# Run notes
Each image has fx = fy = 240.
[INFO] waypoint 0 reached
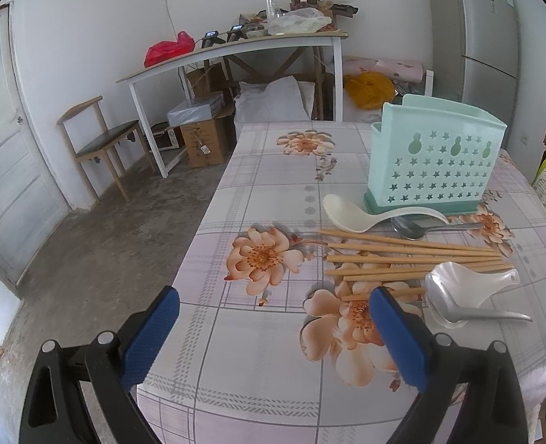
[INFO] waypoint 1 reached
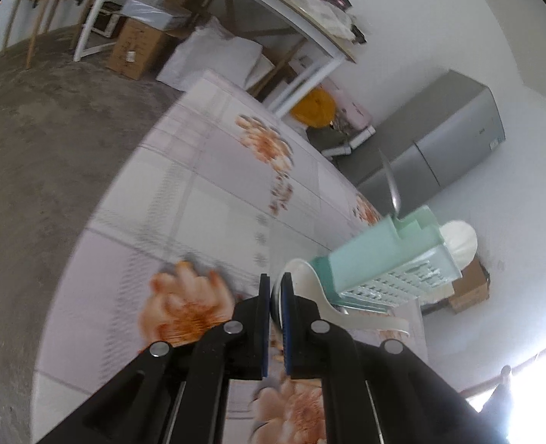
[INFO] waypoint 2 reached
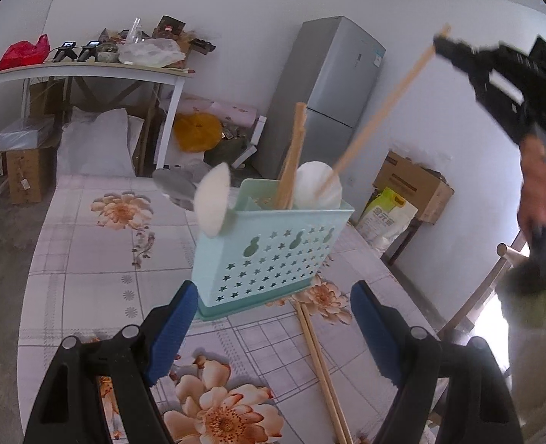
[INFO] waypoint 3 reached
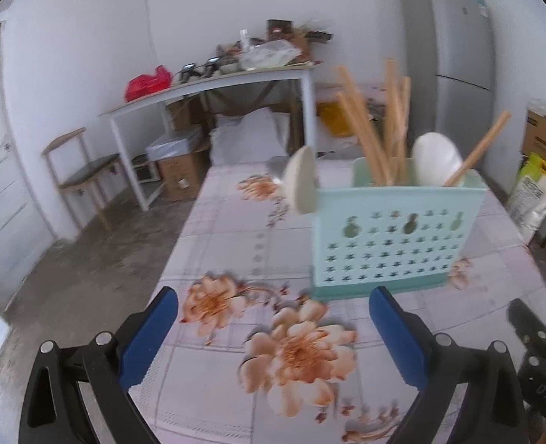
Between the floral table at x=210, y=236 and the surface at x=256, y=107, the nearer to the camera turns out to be the floral table at x=210, y=236.
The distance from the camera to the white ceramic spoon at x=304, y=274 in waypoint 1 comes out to 6.2 inches.
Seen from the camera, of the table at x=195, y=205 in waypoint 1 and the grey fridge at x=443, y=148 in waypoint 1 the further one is the grey fridge.
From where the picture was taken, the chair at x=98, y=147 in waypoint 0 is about 41.6 inches away.
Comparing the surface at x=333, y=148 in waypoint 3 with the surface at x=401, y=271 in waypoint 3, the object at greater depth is the surface at x=333, y=148 in waypoint 3.
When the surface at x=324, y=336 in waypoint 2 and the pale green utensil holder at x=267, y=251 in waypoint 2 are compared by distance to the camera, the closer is the pale green utensil holder at x=267, y=251 in waypoint 2.
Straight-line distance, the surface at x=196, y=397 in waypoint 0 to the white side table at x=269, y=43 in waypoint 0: 41.9 inches.
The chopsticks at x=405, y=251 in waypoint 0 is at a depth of 8.9 inches.
